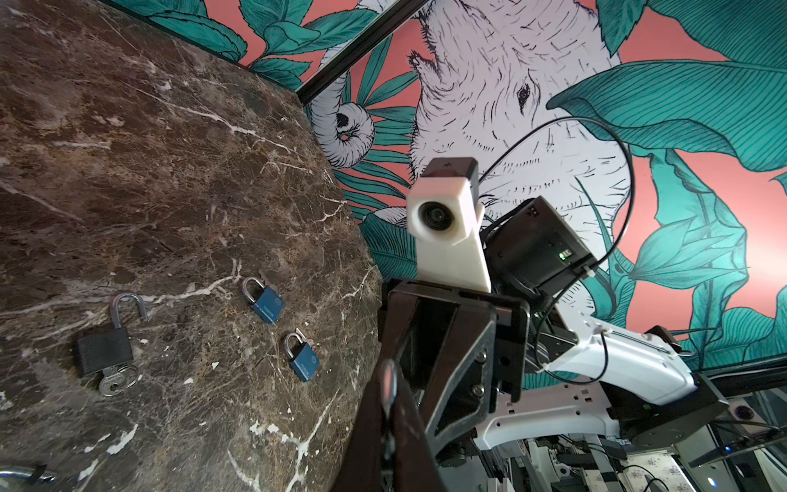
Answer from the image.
Question: For a viewer looking at a mirror reflection of this photo, which item sits on the left-hand side, the lock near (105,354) or the padlock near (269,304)?
Answer: The padlock.

Question: If the robot turns its camera a little to the right, does the padlock move toward the middle of the view?
Answer: No.

Question: If a fog effect that thickens with distance were added to this image, which of the lock or the padlock would stay more clearly visible?
Answer: The lock.

Question: Which way should the gripper move sideways to bump into the lock, left or right, from the camera's view?
Answer: Left.

